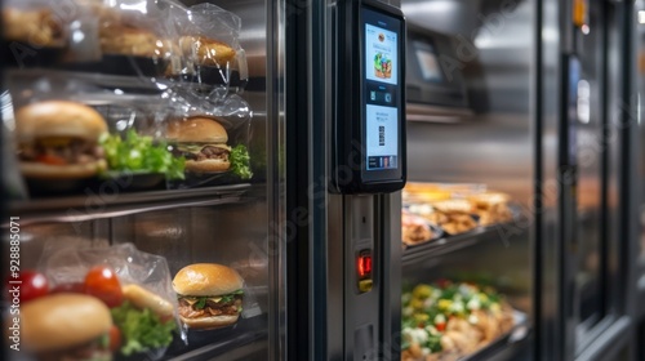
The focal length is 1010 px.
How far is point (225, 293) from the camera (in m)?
1.502
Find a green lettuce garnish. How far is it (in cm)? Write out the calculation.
Pixel: (141, 155)
Opposite edges: (101, 143), (183, 168)
Apparent size = sqrt((183 - 101)^2 + (168 - 143)^2) = 86 px
Real size: about 10.9 cm
Distance from the camera = focal length * real size / apparent size = 1010 * 10.9 / 86 = 128.0 cm
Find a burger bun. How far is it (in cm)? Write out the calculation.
Pixel: (62, 321)
Opposite edges: (22, 328), (110, 315)
Apparent size = sqrt((110 - 22)^2 + (328 - 315)^2) = 89 px
Real size: about 10.4 cm
Distance from the camera = focal length * real size / apparent size = 1010 * 10.4 / 89 = 118.0 cm
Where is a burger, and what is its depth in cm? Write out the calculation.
Pixel: (59, 139)
Opposite edges: (16, 132), (101, 148)
Apparent size = sqrt((101 - 16)^2 + (148 - 132)^2) = 86 px
Real size: about 10.1 cm
Distance from the camera = focal length * real size / apparent size = 1010 * 10.1 / 86 = 118.6 cm
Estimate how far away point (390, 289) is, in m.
1.605
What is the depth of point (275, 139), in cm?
145.6
